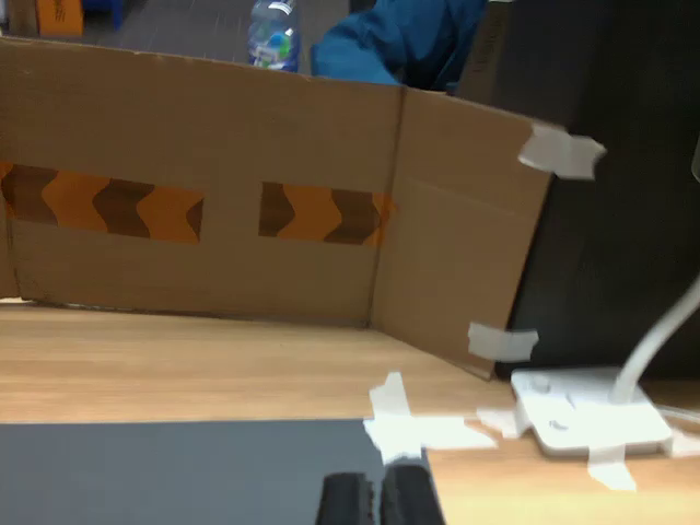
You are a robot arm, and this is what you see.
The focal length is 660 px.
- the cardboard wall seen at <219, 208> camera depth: 53.9cm.
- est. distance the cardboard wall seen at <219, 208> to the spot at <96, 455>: 20.5cm.
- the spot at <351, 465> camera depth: 47.3cm.
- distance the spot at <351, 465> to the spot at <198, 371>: 14.9cm.
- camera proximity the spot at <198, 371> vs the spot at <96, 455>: The spot at <96, 455>.
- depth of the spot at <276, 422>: 49.9cm.
